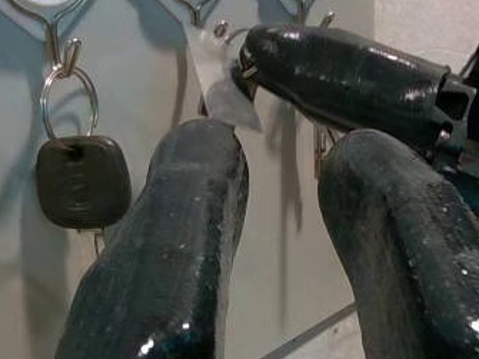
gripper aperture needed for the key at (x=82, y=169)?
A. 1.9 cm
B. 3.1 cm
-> B
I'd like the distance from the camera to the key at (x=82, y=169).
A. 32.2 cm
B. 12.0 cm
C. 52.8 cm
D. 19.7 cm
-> D
